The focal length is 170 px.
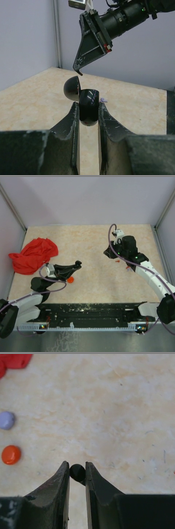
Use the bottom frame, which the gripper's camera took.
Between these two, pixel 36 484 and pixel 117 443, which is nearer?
pixel 117 443

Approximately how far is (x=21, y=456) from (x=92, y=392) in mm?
231

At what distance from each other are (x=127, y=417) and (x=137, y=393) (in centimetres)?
5.8

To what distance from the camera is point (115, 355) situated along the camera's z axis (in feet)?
1.30

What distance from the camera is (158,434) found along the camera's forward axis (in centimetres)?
33.5

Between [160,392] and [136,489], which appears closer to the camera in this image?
[136,489]

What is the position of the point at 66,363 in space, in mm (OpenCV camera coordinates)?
(-54, -199, 434)

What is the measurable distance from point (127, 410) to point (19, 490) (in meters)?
0.31

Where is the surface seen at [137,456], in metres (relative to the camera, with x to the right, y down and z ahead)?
(0.099, 0.030, 0.338)

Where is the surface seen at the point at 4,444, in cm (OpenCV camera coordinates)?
(-21.7, 0.9, 44.0)

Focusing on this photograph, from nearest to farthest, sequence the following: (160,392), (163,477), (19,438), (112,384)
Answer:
(163,477), (160,392), (112,384), (19,438)

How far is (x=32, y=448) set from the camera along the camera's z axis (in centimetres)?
41.2

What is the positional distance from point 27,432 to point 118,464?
24.1cm

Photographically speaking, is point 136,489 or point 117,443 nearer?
point 136,489

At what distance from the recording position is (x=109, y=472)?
34.7 cm

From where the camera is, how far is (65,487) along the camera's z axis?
0.10m

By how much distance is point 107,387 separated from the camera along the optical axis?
38.7 cm

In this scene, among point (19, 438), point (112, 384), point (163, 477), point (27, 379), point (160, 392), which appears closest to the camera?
point (163, 477)

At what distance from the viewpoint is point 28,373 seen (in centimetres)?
46.5

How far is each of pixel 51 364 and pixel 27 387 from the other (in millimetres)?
91

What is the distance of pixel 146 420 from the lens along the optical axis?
1.141ft

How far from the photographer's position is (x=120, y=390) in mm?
377

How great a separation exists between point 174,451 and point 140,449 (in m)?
0.06
